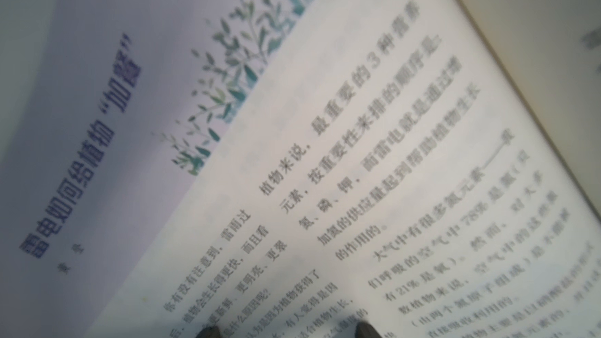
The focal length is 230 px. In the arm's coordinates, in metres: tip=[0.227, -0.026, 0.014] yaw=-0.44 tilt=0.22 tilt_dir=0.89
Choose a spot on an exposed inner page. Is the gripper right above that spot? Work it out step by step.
Exposed inner page: at (383, 200)
Where the gripper would land: (290, 318)
Offset right in the image ≈ 0.029 m
Offset up in the image ≈ 0.050 m
Image right, in the arm's axes = (cos(yaw), sin(yaw)) = (cos(-0.44), sin(-0.44)) = (0.905, -0.426)
Image up, in the arm's axes = (-sin(yaw), cos(yaw)) = (0.426, 0.905)
Move = offset right × image right + offset up × image up = 0.029 × (0.905, -0.426) + 0.050 × (0.426, 0.905) = (0.048, 0.033) m
Target = tip + move = (0.227, -0.026) + (0.048, 0.033) = (0.275, 0.007) m
Distance to move = √(0.048² + 0.033²) = 0.058 m
Lined up (within 0.02 m)? 0.058 ≥ 0.02, so no
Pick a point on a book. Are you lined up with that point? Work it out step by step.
Book: at (292, 157)
Where the gripper would land: (290, 318)
Offset right in the image ≈ 0.000 m
Offset up in the image ≈ 0.064 m
Image right, in the arm's axes = (cos(yaw), sin(yaw)) = (cos(-0.44), sin(-0.44)) = (0.905, -0.426)
Image up, in the arm's axes = (-sin(yaw), cos(yaw)) = (0.426, 0.905)
Move = offset right × image right + offset up × image up = 0.000 × (0.905, -0.426) + 0.064 × (0.426, 0.905) = (0.027, 0.058) m
Target = tip + move = (0.227, -0.026) + (0.027, 0.058) = (0.254, 0.032) m
Distance to move = √(0.027² + 0.058²) = 0.064 m
Lined up (within 0.02 m)? 0.064 ≥ 0.02, so no
